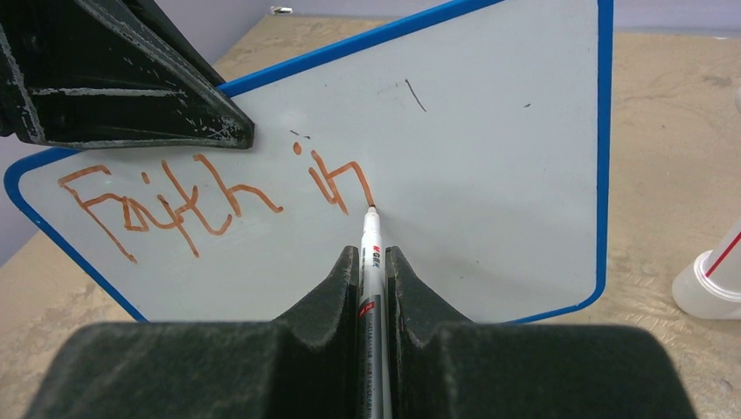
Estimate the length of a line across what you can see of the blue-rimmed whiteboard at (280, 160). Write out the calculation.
True size ≈ 30.1 cm
Edge pixels: (19, 160), (608, 160)
Size in pixels = 608 − 19 = 589 px
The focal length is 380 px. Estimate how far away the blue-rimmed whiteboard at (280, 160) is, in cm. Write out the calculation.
Distance = focal length × true size ÷ size in pixels = 380 × 30.1 ÷ 589 = 19.4 cm
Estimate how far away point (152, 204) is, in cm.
21.2
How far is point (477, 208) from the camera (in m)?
0.208
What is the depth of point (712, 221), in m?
0.286
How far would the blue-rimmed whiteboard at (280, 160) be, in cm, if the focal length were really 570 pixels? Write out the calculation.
Distance = focal length × true size ÷ size in pixels = 570 × 30.1 ÷ 589 = 29.1 cm
